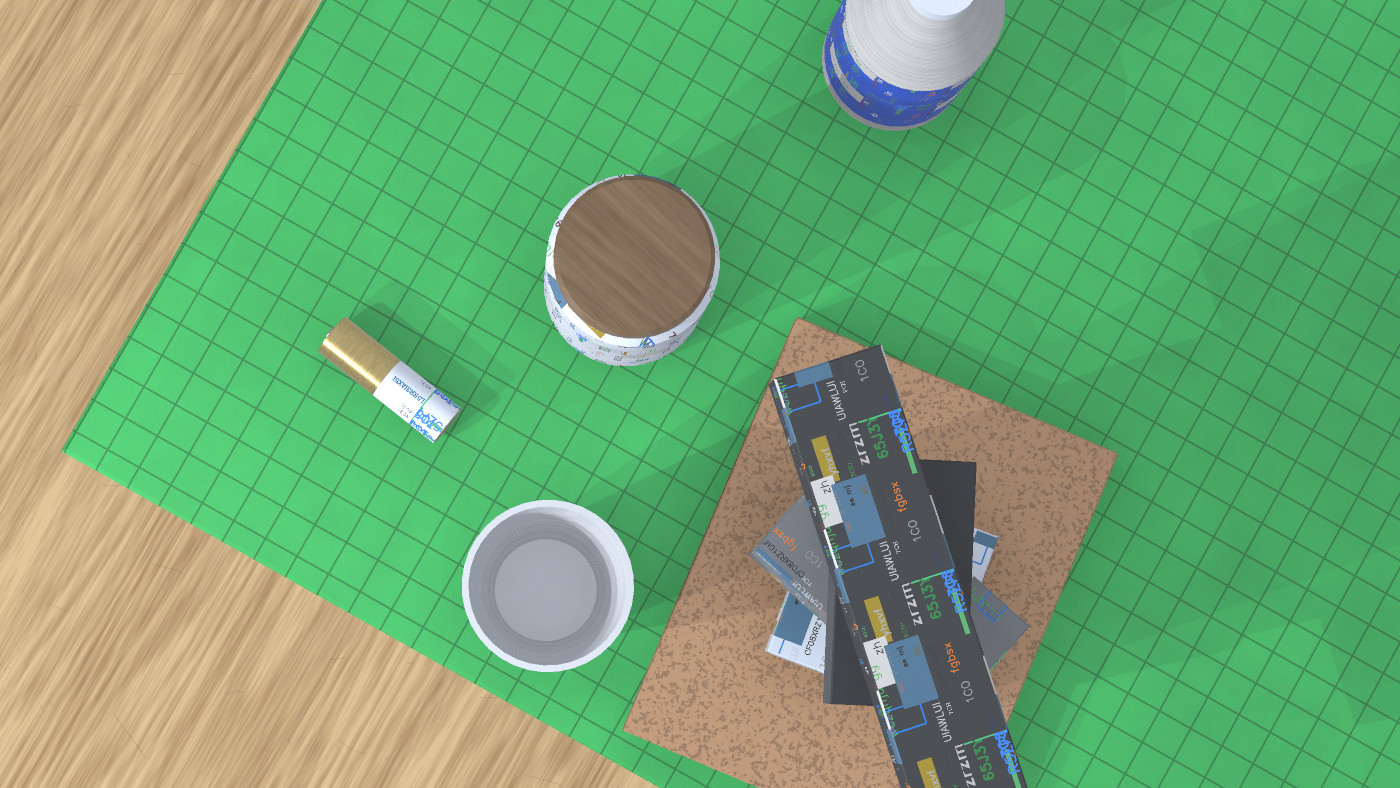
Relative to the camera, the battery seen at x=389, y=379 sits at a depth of 1.80 m.
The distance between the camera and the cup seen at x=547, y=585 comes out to 1.82 m.
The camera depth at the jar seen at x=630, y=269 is 1.70 m.
